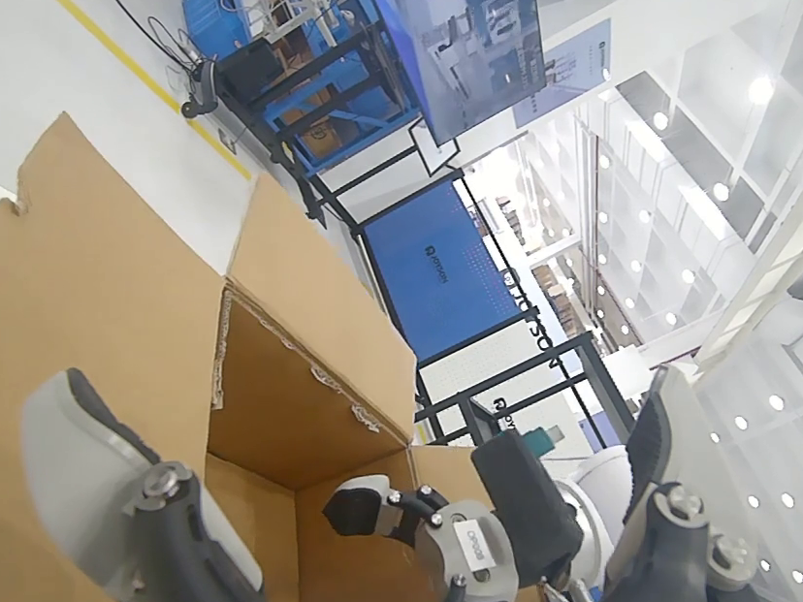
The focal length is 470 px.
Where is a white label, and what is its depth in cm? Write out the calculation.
Position in the image: (469, 533)
Edge pixels: (465, 519), (484, 568)
Size in the image = √((484 − 465)² + (568 − 519)²) = 53 px
Physical size ≈ 3.3 cm
Depth = focal length × physical size ÷ size in the image = 470 × 3.3 ÷ 53 = 29.3 cm
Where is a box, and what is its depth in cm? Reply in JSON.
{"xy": [271, 376], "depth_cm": 38.2}
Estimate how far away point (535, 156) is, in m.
6.503
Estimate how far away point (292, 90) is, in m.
2.696
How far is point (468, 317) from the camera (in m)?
3.480
